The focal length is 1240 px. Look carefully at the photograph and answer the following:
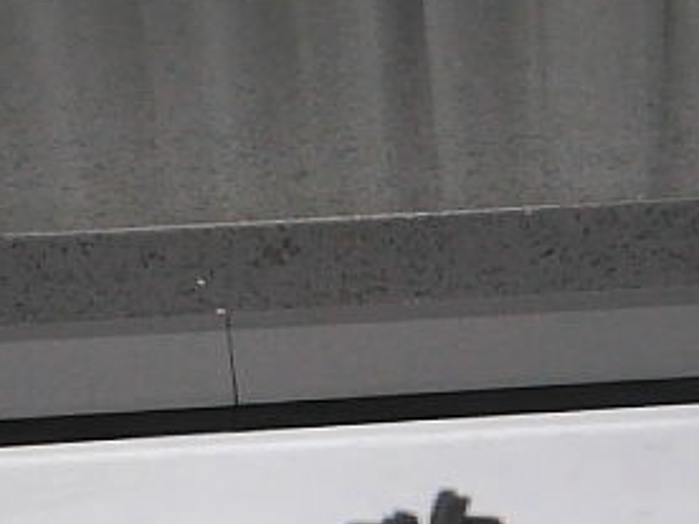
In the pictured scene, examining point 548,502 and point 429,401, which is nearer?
point 548,502

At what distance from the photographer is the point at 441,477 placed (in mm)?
496

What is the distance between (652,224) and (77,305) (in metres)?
0.239

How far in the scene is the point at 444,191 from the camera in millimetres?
529

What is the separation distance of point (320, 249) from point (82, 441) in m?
0.146

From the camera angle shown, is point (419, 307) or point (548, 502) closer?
point (548, 502)

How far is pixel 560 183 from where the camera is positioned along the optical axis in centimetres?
52.8

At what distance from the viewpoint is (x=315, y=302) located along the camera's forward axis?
0.519 m

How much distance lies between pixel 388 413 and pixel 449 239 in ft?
0.305

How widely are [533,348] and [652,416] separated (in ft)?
0.195

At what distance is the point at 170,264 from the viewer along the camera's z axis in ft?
1.681

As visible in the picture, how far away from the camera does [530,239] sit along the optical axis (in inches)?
19.92

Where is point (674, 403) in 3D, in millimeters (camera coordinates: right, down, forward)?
(145, 63, 543)

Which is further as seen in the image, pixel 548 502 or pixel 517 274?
pixel 517 274

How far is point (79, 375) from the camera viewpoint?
54.4 centimetres

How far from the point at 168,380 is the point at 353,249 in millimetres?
106

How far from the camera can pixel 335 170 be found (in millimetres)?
566

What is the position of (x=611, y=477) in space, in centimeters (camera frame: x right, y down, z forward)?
(10.5, 8.6, 48.8)

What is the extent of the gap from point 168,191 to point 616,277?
0.652 feet

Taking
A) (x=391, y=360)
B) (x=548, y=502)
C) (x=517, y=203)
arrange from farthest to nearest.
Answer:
(x=391, y=360) → (x=517, y=203) → (x=548, y=502)

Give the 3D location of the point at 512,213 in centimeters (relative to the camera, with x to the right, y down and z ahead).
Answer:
(6.6, -2.0, 50.2)

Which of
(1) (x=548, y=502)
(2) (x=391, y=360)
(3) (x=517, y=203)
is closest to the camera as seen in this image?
(1) (x=548, y=502)

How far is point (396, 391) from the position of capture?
0.550 meters
